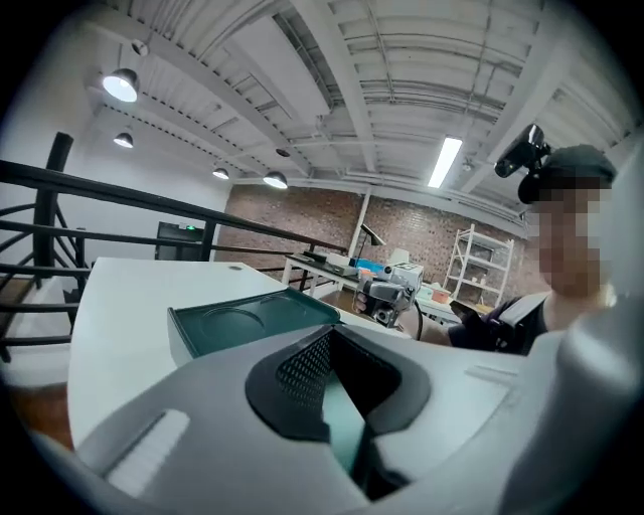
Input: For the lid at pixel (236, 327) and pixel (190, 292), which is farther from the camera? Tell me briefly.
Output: I think pixel (190, 292).
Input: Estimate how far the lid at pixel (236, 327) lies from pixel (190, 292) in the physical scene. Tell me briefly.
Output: It's about 18.0 centimetres.
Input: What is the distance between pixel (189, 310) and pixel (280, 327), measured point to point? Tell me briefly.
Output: About 18.9 centimetres apart.
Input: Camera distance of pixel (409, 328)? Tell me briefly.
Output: Pixel (409, 328) sits about 28.2 centimetres away.
